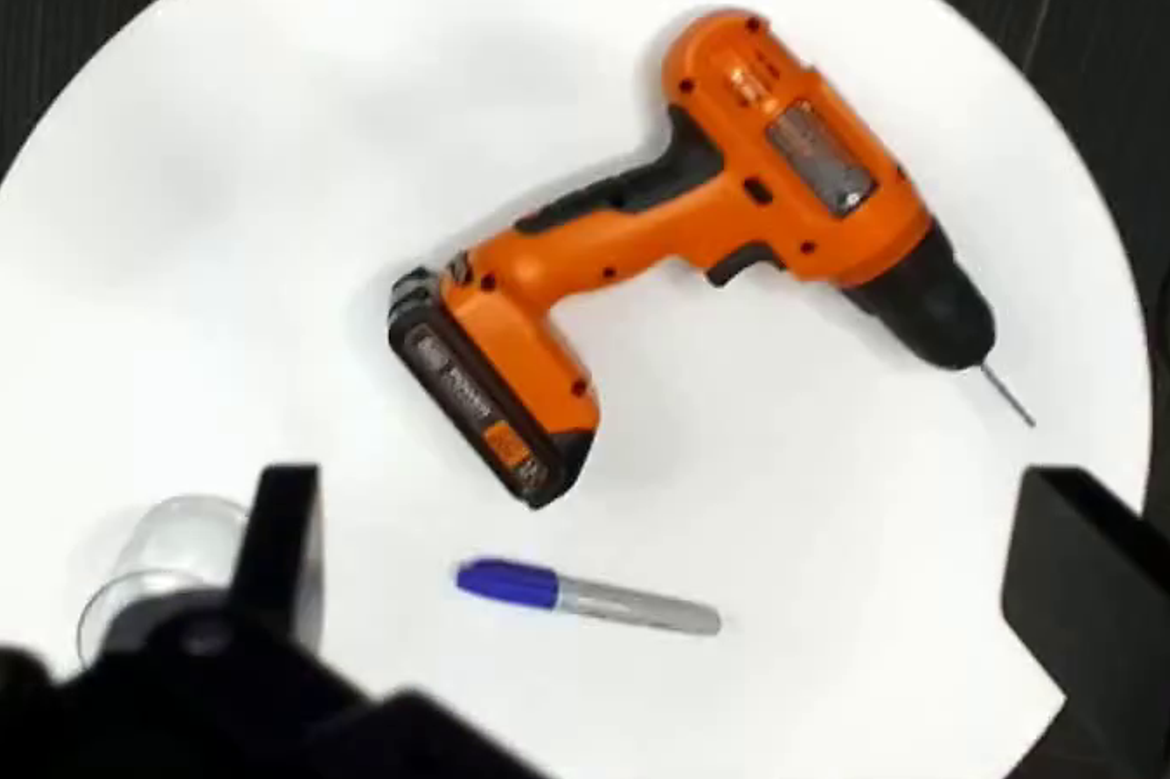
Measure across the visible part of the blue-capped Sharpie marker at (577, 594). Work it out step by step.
True size ≈ 14.1 cm
Endpoints: (457, 572), (721, 621)
Size in the image = √((721 - 457)² + (621 - 572)²) = 269 px
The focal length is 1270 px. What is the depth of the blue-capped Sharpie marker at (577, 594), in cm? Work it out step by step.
Depth = focal length × true size / size in the image = 1270 × 14.1 / 269 = 66.6 cm
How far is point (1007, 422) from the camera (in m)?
0.625
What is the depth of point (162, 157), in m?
0.573
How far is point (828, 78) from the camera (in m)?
0.551
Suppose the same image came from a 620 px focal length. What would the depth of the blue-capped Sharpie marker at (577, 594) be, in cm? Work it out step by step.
Depth = focal length × true size / size in the image = 620 × 14.1 / 269 = 32.5 cm
